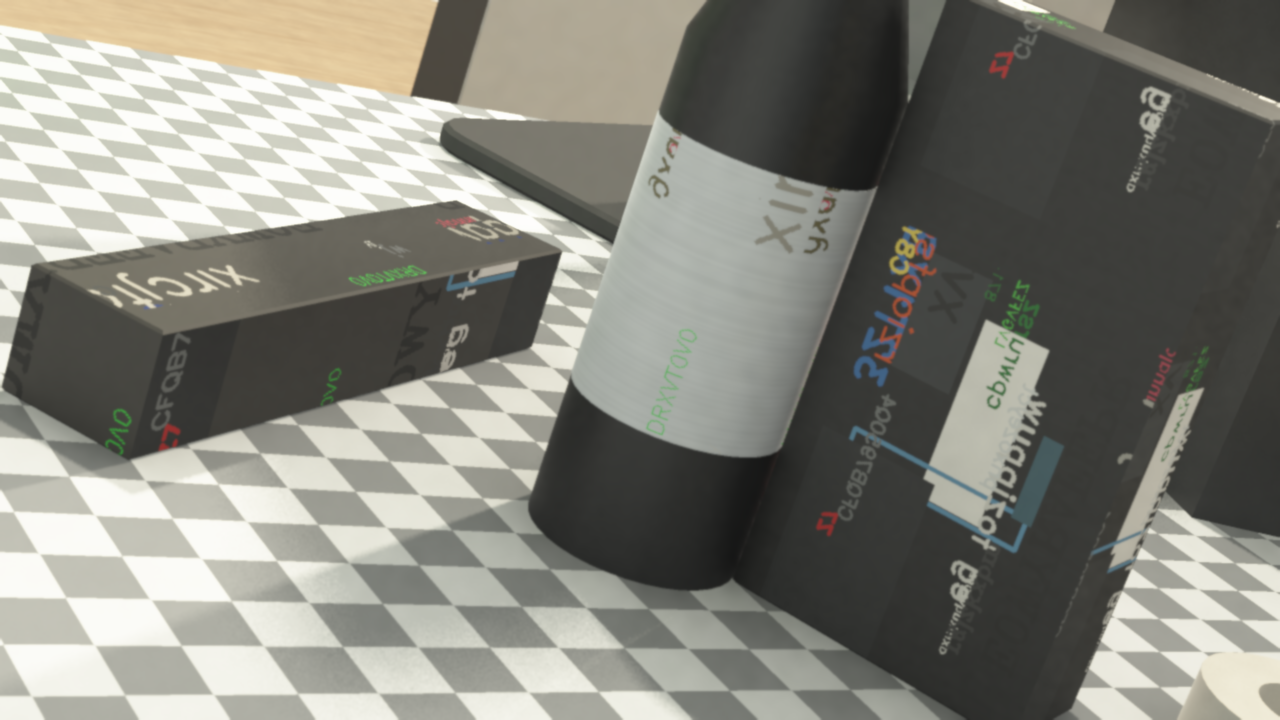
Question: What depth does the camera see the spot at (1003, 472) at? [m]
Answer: 0.553 m

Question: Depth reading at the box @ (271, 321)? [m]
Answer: 0.580 m

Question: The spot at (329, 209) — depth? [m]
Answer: 0.803 m

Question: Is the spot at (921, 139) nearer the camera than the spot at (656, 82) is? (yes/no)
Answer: yes

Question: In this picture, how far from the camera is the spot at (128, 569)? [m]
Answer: 0.497 m

